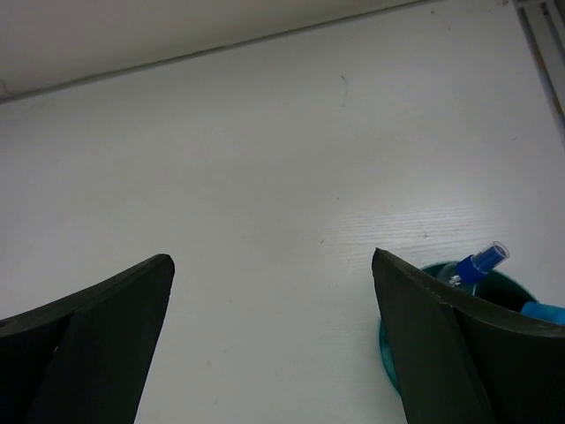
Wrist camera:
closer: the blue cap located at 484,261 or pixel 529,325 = Pixel 529,325.
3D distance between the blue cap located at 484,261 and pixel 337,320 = 7.5 in.
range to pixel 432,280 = 4.2 in.
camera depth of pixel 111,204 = 23.1 in.
